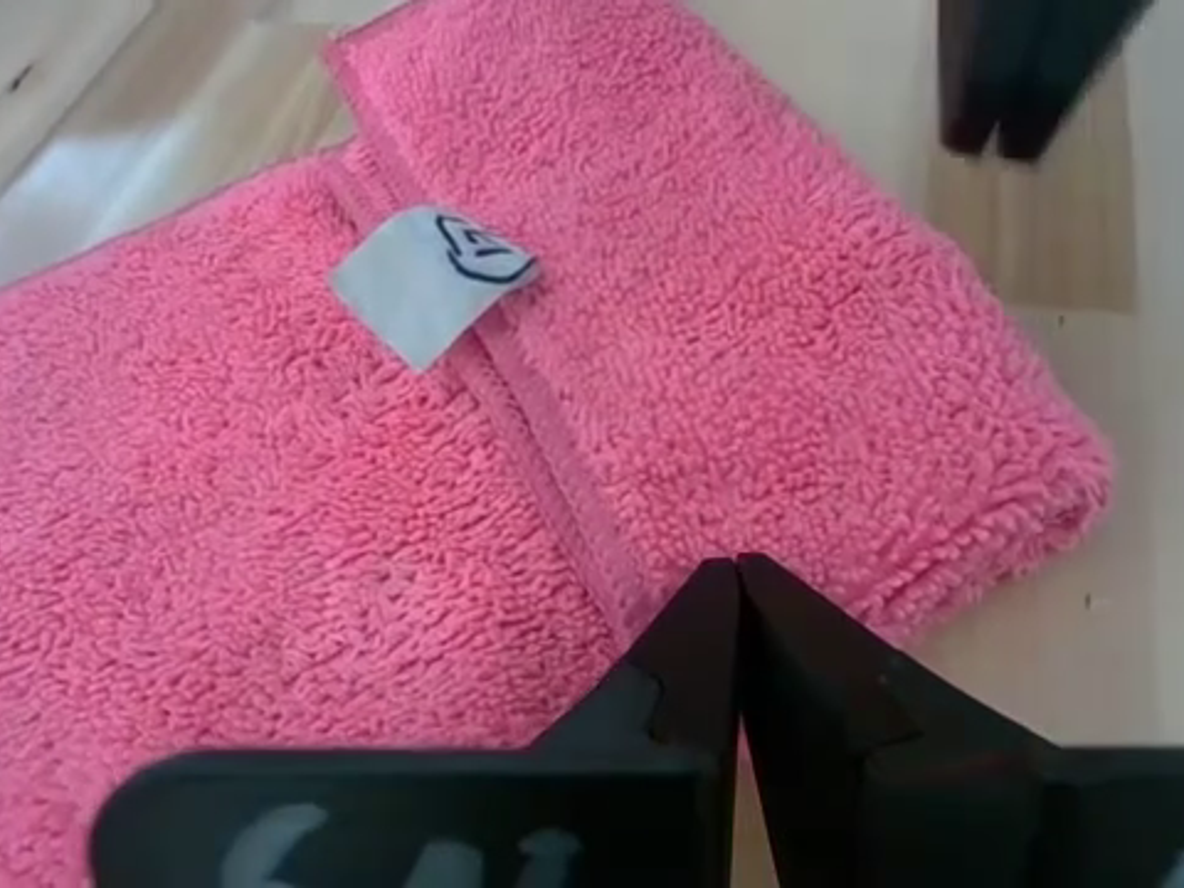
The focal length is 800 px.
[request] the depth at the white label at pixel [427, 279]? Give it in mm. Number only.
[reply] 140
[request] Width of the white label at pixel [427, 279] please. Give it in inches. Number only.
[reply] 1.1
